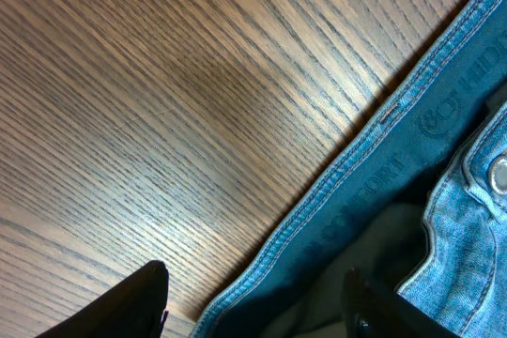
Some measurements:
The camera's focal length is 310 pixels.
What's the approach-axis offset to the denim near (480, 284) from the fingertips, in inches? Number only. 0.9
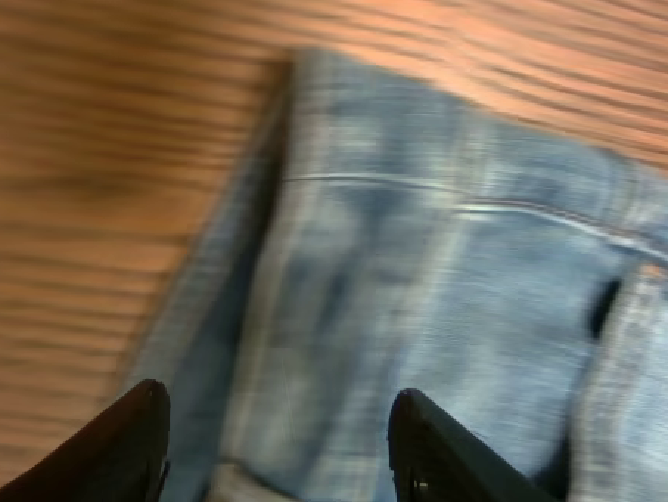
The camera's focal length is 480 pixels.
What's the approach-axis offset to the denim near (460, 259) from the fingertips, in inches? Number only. 1.7
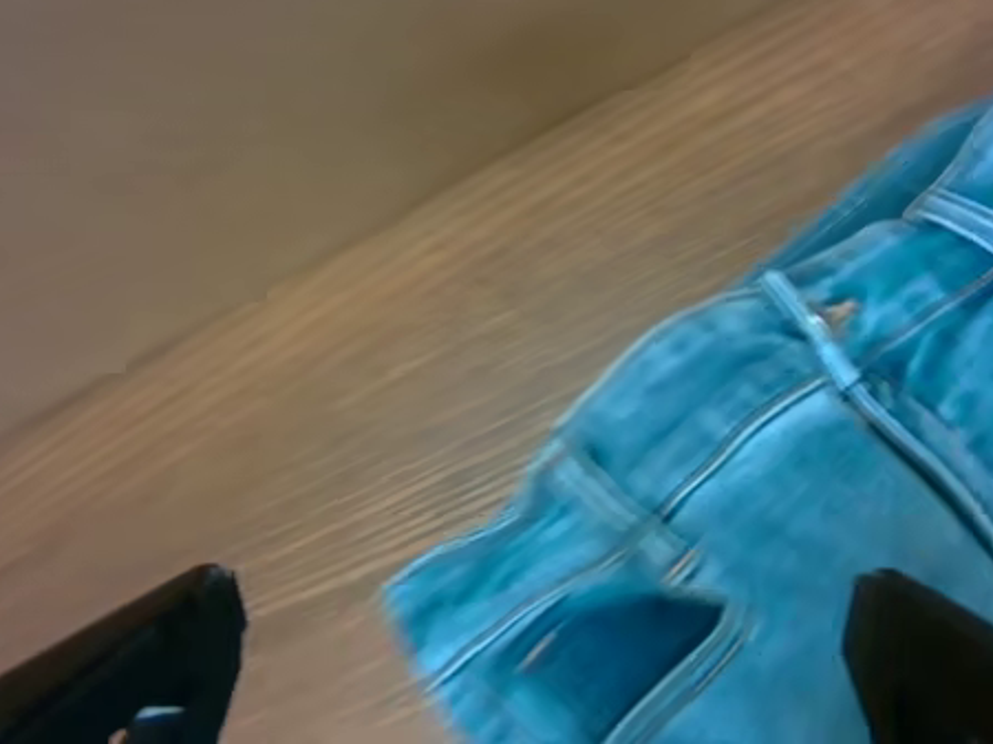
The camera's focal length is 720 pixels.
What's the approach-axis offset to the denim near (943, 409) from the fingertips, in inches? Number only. 4.0
